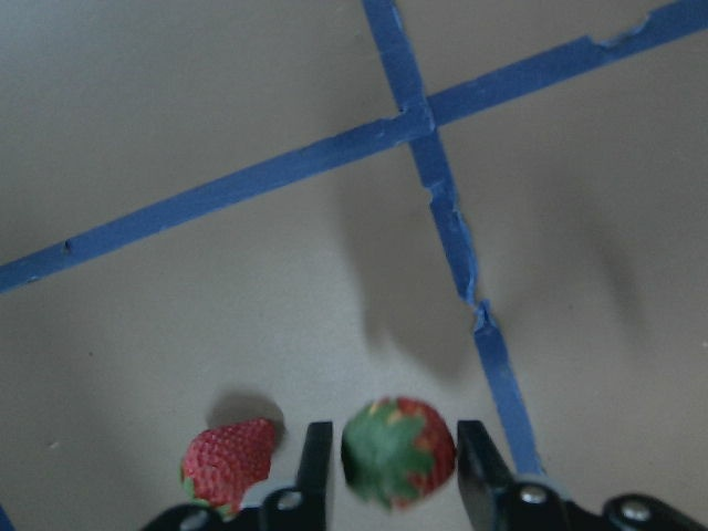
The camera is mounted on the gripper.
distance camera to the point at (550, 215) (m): 0.16
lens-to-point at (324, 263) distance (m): 0.18
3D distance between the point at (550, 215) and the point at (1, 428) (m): 0.24
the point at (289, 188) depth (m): 0.17
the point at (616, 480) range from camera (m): 0.18
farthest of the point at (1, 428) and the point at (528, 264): point at (1, 428)
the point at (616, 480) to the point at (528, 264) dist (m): 0.09
